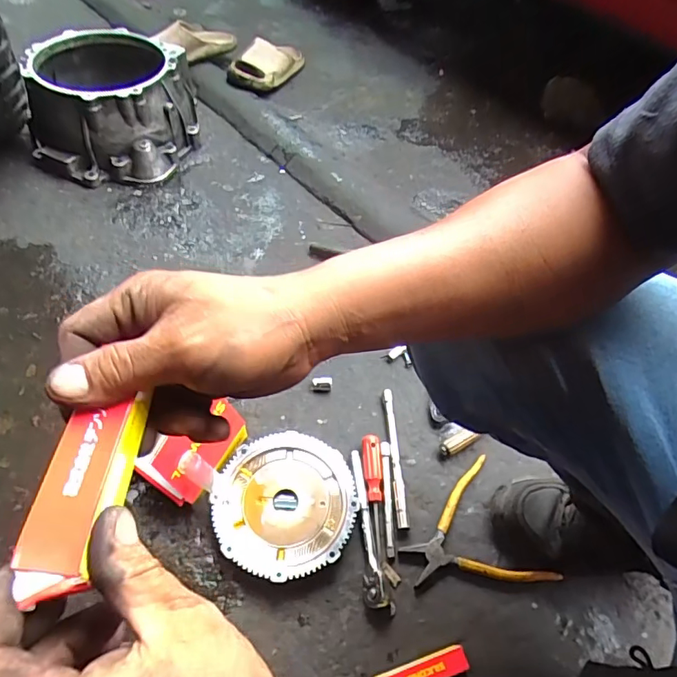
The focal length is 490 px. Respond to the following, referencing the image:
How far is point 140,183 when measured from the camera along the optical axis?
1.027 metres

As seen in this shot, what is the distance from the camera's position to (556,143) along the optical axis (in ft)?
4.392

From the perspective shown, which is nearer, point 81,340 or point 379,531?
point 81,340

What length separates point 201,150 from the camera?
1.103 m

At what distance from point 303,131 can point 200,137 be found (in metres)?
0.239

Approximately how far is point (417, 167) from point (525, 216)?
912 mm

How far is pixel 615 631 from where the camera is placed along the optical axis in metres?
0.607

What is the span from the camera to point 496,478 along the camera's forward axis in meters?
0.719

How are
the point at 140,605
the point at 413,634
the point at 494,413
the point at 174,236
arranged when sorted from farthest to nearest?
1. the point at 174,236
2. the point at 413,634
3. the point at 494,413
4. the point at 140,605

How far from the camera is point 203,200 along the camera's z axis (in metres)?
1.008

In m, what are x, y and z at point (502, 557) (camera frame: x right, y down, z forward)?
(0.216, 0.287, 0.645)

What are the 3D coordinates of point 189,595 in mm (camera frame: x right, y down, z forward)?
(-59, 101, 193)

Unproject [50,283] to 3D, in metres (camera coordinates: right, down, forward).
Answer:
(-0.496, -0.094, 0.847)

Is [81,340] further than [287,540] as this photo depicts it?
No

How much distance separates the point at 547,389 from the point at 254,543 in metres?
0.416

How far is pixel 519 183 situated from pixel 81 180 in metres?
0.965

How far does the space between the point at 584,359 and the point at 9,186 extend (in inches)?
43.26

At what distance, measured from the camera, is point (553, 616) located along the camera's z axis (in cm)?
61.5

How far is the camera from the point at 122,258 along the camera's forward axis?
35.61 inches

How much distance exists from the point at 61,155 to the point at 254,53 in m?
0.592

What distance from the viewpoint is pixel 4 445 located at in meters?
0.684

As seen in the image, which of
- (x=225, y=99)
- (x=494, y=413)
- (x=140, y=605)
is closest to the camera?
(x=140, y=605)
